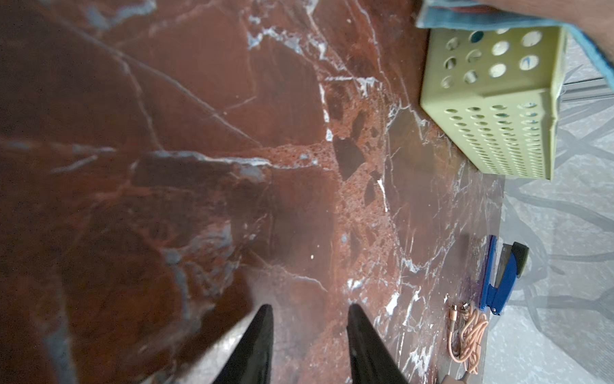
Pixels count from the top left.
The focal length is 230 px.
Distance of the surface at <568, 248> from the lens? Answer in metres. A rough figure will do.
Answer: I'd say 0.53 metres.
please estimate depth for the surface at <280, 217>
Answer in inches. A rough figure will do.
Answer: Estimated at 4 inches.
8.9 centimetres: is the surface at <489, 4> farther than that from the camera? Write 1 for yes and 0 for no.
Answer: 1
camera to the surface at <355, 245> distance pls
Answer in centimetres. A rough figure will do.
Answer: Estimated at 15 centimetres.
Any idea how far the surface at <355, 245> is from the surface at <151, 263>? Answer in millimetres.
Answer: Roughly 113 millimetres.
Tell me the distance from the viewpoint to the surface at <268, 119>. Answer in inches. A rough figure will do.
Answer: About 4 inches.
